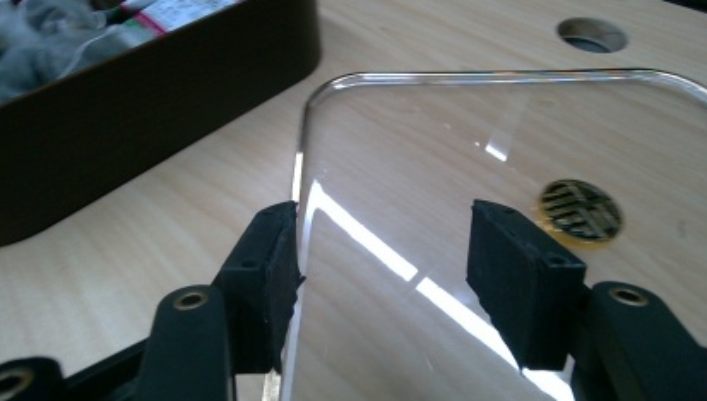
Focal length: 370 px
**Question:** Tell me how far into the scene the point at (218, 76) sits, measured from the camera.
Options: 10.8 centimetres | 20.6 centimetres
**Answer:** 20.6 centimetres

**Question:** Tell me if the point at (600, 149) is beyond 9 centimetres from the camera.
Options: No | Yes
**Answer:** Yes

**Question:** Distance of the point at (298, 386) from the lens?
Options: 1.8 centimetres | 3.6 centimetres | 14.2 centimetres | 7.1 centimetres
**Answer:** 14.2 centimetres

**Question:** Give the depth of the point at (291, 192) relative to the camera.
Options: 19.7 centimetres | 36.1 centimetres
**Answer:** 19.7 centimetres

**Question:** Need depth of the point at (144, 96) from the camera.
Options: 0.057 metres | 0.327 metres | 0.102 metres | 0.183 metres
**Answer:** 0.183 metres

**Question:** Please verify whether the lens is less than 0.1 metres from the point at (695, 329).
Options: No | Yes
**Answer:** No

